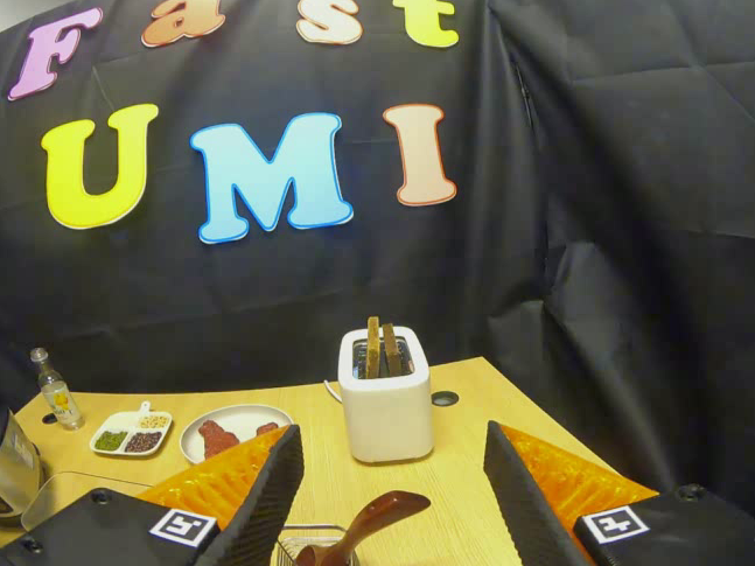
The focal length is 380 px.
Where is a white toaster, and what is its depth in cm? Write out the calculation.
Pixel: (385, 410)
Endpoints: (339, 393), (430, 385)
Apparent size = √((430 - 339)² + (393 - 385)²) = 91 px
Physical size ≈ 11.5 cm
Distance = focal length × physical size / apparent size = 380 × 11.5 / 91 = 48.0 cm
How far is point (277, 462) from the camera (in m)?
0.10
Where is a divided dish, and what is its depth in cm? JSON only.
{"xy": [132, 432], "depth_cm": 51.2}
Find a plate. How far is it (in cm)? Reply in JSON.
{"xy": [232, 427], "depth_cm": 56.8}
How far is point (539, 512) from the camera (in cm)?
7.3
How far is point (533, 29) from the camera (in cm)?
82.4
